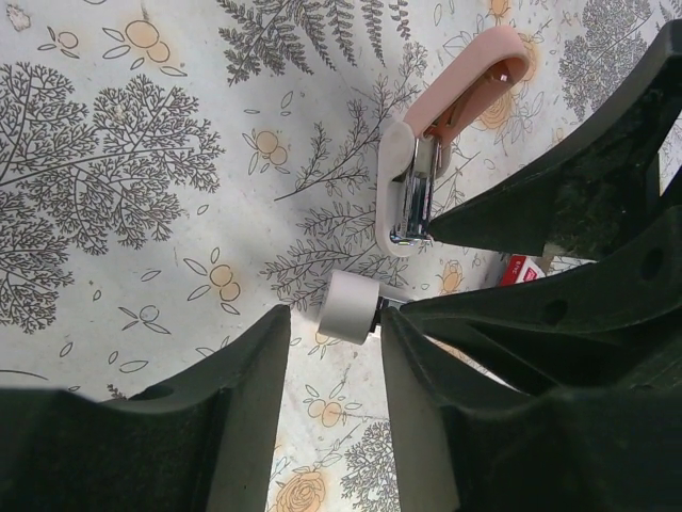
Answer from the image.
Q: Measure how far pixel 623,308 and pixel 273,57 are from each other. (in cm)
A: 16.2
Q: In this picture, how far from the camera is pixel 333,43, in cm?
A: 19.4
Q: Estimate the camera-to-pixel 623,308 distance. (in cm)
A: 9.4
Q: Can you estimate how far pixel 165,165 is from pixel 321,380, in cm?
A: 12.1
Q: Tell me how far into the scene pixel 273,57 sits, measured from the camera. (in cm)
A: 18.0
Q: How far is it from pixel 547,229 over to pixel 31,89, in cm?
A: 20.2
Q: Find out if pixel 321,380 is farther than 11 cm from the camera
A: Yep.
